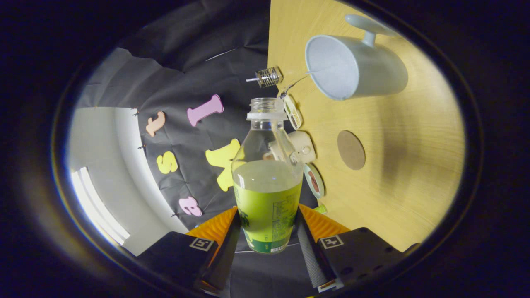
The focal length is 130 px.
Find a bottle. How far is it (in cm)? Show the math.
Location: (267, 167)
Endpoints: (232, 175), (302, 175)
Span in the image = 302 - 232 = 70 px
Physical span ≈ 5.1 cm
Depth = focal length * physical span / span in the image = 130 * 5.1 / 70 = 9.5 cm
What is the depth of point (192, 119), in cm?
79.4
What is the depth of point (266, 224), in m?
0.09
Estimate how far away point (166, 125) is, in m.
0.79
